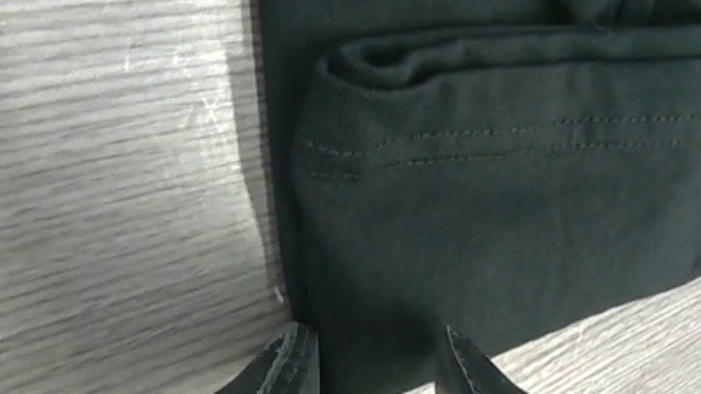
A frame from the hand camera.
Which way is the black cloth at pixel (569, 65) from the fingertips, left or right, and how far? It's 4.5 centimetres to the right.
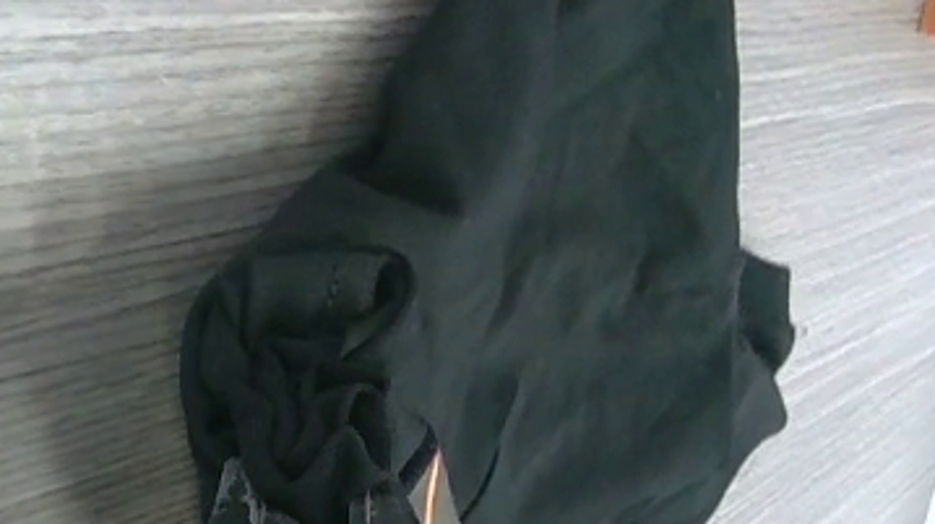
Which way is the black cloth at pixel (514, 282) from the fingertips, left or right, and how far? It's 4.2 centimetres to the right.
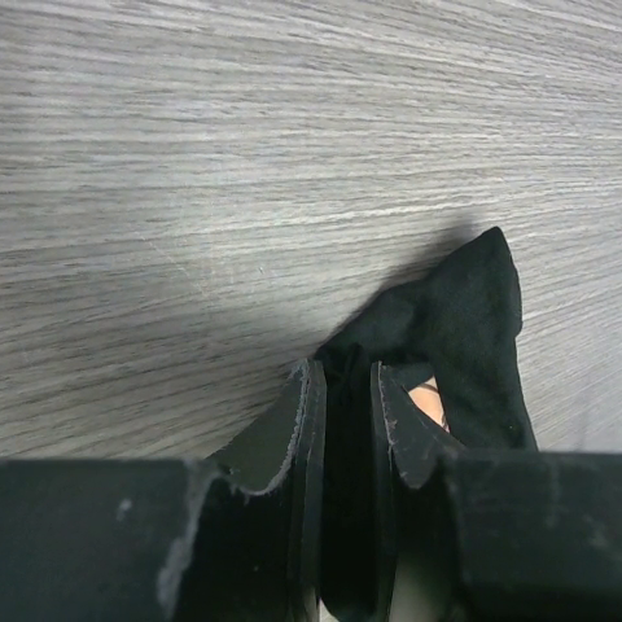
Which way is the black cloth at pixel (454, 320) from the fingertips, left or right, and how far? It's 3.8 centimetres to the right.
